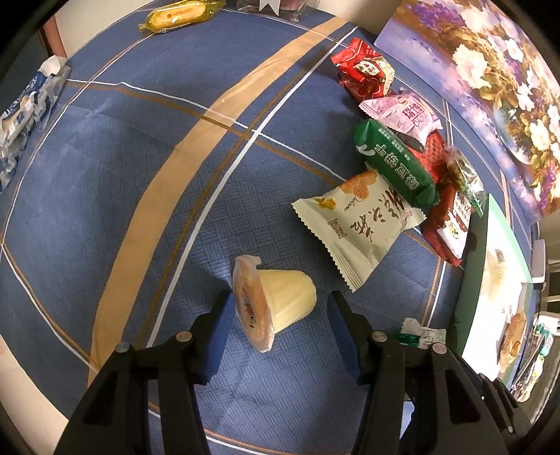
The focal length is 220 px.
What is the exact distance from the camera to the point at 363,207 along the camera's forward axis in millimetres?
128

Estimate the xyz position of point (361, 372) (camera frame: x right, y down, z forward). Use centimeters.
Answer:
(2.9, 4.7, 6.2)

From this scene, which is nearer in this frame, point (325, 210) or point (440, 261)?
point (325, 210)

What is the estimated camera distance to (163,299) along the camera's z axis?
0.369ft

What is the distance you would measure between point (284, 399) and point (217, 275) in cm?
9.5

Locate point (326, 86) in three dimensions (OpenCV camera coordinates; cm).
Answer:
(4.5, -14.8, 16.5)

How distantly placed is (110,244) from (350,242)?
156mm

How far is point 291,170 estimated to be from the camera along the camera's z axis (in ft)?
0.464

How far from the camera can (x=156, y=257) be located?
0.116 meters

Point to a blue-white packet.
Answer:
(25,112)

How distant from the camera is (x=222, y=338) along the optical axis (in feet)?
0.285

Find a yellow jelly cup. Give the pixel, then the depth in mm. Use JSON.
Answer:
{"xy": [276, 302], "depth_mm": 95}

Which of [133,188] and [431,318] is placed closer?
[133,188]

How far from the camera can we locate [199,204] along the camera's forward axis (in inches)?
4.95

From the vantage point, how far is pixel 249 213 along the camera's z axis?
13.1 cm

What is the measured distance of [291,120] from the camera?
0.490 feet

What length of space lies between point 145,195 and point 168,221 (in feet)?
0.086

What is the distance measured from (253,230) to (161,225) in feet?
0.193

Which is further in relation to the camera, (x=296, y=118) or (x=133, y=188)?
(x=296, y=118)

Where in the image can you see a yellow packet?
[178,13]
